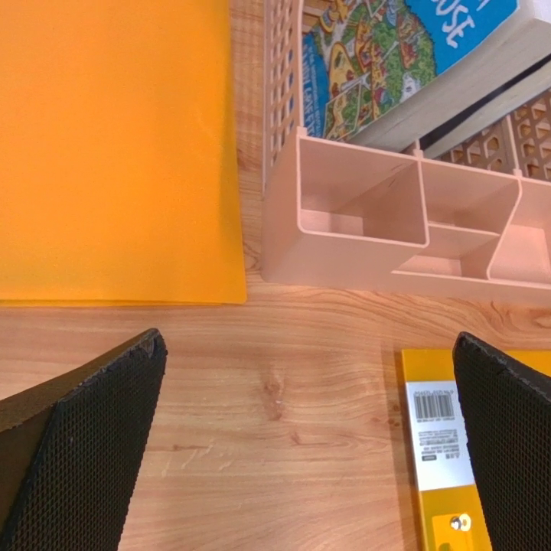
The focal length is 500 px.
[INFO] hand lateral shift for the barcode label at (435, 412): right: 87 millimeters
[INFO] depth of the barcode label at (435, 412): 343 millimeters
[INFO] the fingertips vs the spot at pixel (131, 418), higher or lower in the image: higher
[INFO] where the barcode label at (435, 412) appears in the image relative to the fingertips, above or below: below
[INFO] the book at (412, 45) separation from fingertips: 214 millimeters
